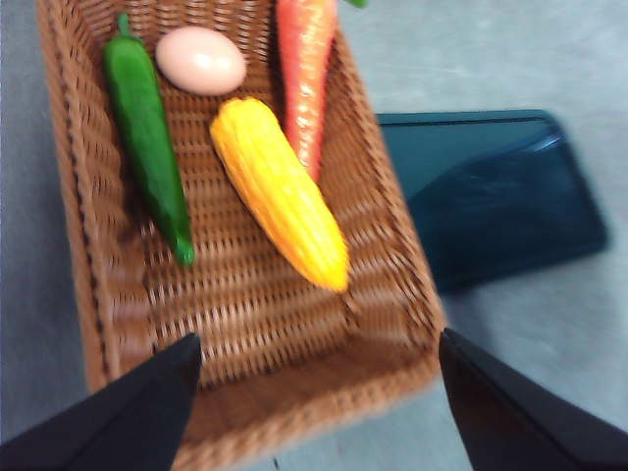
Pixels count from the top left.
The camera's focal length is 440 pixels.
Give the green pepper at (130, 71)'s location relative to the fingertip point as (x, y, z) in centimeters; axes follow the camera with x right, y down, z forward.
(-11.9, -13.2, 15.4)

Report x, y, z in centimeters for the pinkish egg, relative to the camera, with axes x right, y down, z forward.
(-8.0, -11.7, 29.5)

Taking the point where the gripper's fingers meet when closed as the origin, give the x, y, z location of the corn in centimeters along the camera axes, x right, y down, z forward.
(-3.5, -6.8, 15.3)

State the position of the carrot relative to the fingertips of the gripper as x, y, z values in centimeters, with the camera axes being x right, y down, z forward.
(-1.1, -17.4, 17.8)

